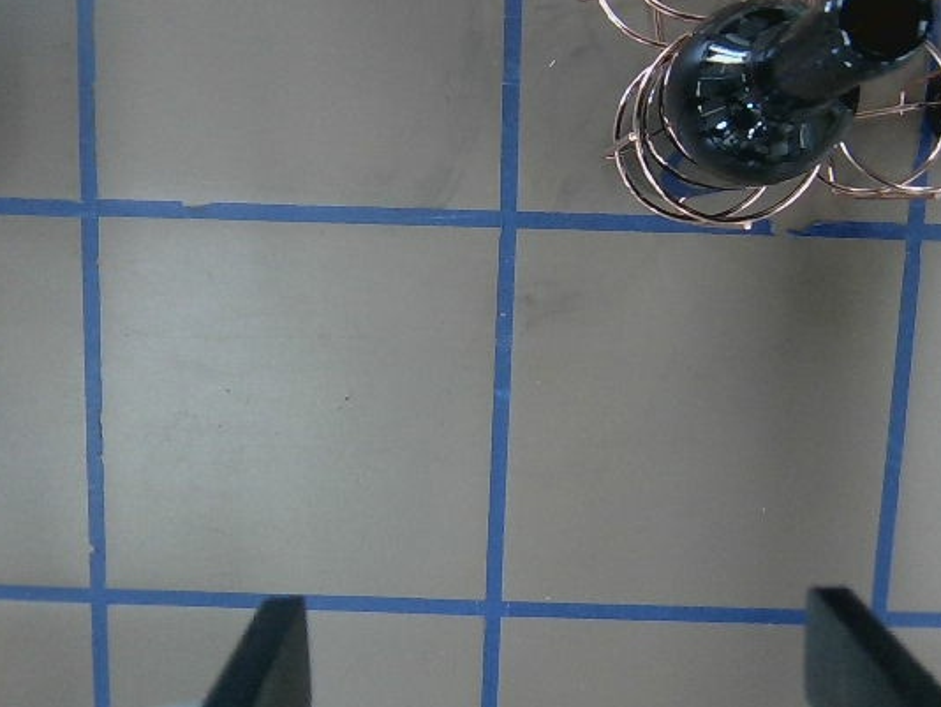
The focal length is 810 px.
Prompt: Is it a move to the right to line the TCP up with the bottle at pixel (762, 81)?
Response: Yes.

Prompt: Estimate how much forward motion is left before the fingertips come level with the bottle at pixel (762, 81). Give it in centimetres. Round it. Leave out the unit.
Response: 14

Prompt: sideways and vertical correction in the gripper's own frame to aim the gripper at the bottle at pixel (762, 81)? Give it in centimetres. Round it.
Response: 8 right, 13 up

